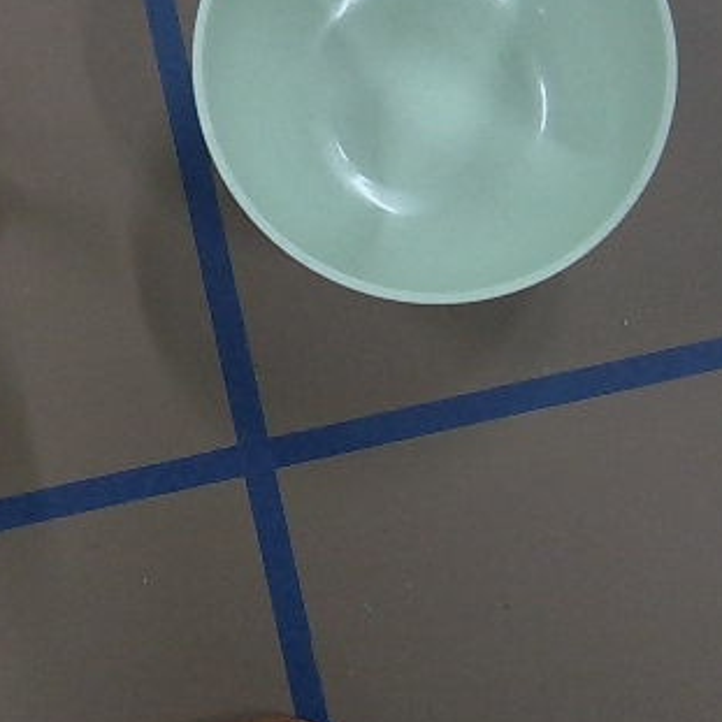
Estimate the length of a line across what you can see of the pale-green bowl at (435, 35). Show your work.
Physical size ≈ 13.3 cm
Opposite edges: (193, 66), (674, 66)
Size in pixels = 674 - 193 = 481 px
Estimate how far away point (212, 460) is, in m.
0.346
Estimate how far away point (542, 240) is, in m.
0.309
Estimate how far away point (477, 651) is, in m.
0.342
